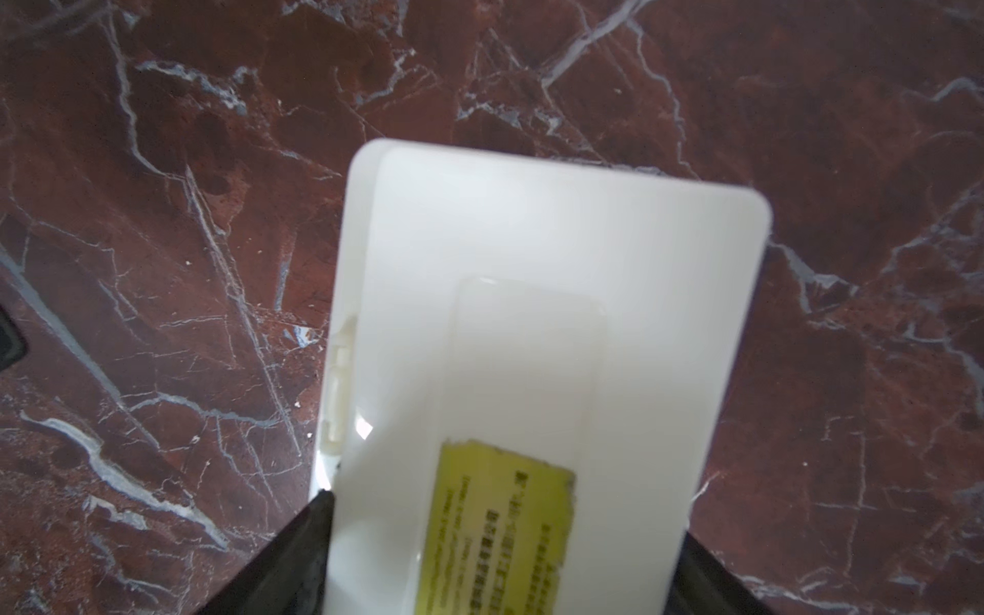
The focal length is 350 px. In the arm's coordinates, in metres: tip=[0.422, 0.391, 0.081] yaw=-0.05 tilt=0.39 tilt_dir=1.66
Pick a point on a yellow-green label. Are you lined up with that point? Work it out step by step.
Yellow-green label: at (504, 496)
Spot straight below the gripper: (498, 509)
Offset right in the image ~ 0.001 m
Offset up in the image ~ 0.017 m
Image right, in the arm's axes = (cos(yaw), sin(yaw)) = (cos(-0.05), sin(-0.05)) = (0.999, -0.050)
Image up, in the arm's axes = (-sin(yaw), cos(yaw)) = (0.050, 0.999)
Move = offset right * image right + offset up * image up = 0.001 * (0.999, -0.050) + 0.017 * (0.050, 0.999) = (0.002, 0.017) m
Target = tip + move = (0.422, 0.391) + (0.002, 0.017) = (0.424, 0.408) m
Distance to move = sqrt(0.002**2 + 0.017**2) = 0.017 m
Lined up (within 0.02 m)? 0.017 < 0.02, so yes
